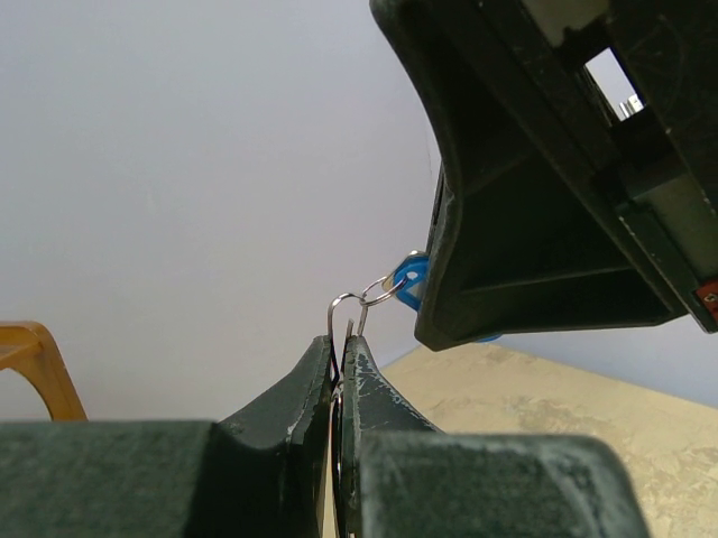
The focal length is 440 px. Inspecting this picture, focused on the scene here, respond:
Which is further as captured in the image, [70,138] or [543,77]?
[70,138]

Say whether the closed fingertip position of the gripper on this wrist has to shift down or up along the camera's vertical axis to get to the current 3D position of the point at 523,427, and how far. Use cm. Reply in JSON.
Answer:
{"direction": "down", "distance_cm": 18.9}

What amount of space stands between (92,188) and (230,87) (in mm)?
234

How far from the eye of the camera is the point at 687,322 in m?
0.60

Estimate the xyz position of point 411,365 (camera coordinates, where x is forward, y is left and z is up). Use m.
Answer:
(0.816, -0.087, -0.174)

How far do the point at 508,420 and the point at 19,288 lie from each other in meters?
0.65

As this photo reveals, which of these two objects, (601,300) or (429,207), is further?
(429,207)

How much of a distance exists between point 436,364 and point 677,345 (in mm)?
371

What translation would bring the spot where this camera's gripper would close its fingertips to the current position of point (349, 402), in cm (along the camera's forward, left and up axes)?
(-5.8, -0.5, -0.2)

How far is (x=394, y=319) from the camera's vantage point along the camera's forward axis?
2.861 ft

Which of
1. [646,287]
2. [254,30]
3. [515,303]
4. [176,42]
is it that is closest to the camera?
[646,287]

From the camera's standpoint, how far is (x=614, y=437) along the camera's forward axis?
55.1 cm

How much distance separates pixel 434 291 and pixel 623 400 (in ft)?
2.04

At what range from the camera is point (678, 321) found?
0.61 metres

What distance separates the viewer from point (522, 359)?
76.9 centimetres

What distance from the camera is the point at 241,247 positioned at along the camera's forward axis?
66.5 cm

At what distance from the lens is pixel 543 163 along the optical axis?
9.2 cm

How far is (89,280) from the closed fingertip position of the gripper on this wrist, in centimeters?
52.7

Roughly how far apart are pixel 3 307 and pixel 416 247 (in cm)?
65.8

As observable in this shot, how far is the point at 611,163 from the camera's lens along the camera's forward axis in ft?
0.25

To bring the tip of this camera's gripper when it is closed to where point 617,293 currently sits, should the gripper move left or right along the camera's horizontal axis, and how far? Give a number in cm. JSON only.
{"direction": "right", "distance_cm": 7.5}

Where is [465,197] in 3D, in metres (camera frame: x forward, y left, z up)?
(0.095, -0.022, 0.016)

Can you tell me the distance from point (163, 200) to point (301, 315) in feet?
0.93

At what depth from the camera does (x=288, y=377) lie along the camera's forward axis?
104mm

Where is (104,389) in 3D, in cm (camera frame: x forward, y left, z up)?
(57.4, 34.6, -15.5)

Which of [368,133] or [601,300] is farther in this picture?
[368,133]

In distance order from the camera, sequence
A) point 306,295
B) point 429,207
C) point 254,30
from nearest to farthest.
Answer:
1. point 254,30
2. point 306,295
3. point 429,207
